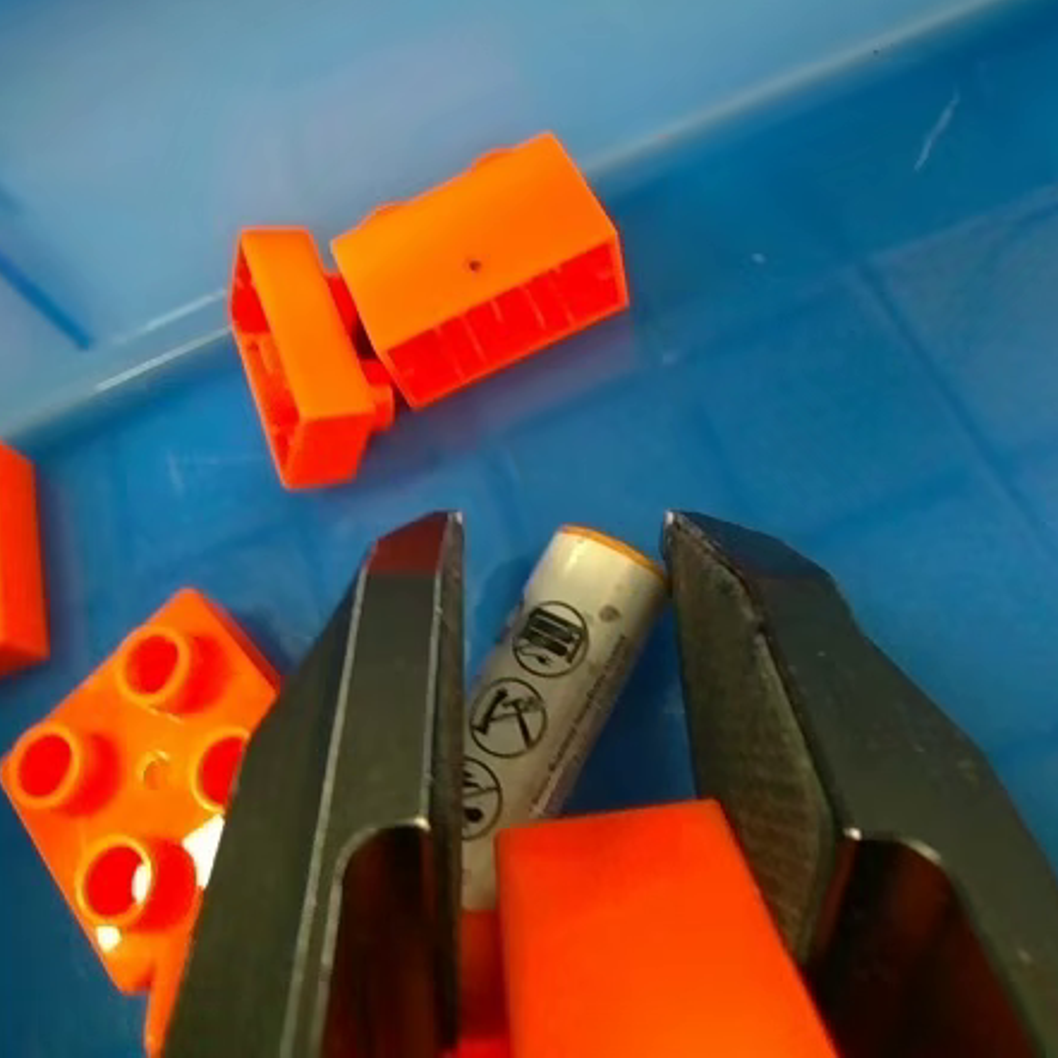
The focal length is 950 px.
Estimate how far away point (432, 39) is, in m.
0.114
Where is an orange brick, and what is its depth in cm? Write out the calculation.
Position in the image: (649, 927)
Endpoints: (501, 928), (776, 928)
Span in pixels = 776 - 501 = 275 px
Physical span ≈ 1.8 cm
Depth = focal length · physical span / span in pixels = 950 · 1.8 / 275 = 6.2 cm
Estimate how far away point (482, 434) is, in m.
0.123
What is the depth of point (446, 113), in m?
0.123
